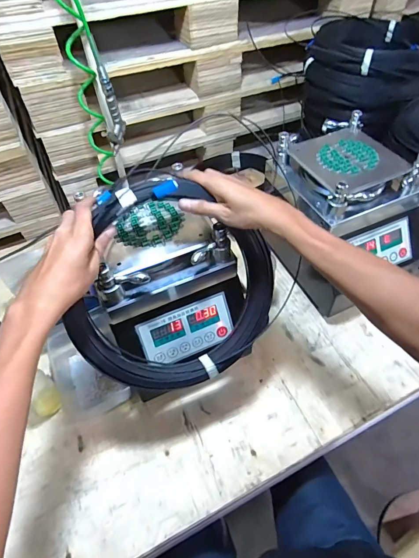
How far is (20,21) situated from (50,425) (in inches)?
31.68

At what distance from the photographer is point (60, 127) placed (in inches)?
33.17

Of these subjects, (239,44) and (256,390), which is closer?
(256,390)

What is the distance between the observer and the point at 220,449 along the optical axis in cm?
59.9

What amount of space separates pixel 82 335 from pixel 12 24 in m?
0.679

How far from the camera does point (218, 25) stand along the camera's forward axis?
822mm

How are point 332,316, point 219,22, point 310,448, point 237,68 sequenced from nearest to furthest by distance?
point 310,448
point 332,316
point 219,22
point 237,68

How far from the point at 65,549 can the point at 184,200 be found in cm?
53.8

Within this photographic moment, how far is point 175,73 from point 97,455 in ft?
3.318

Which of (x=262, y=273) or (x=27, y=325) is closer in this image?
(x=27, y=325)

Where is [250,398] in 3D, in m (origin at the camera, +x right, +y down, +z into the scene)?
(0.077, 0.219, 0.647)

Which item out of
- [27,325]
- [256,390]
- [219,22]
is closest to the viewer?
[27,325]

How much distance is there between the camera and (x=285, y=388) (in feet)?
2.143

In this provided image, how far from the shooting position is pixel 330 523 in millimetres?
578

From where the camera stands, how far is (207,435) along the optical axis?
0.613m

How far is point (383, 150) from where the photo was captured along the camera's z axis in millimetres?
637

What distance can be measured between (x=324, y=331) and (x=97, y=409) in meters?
0.467

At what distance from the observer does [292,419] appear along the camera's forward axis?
62.0cm

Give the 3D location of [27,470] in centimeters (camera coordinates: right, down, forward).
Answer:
(-30.0, 31.3, 58.9)

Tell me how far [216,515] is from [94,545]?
0.599 feet

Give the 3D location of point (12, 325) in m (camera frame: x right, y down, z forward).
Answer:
(-0.202, 0.046, 0.355)

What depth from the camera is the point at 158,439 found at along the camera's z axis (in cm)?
61.0

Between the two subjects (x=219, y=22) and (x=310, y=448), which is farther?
(x=219, y=22)
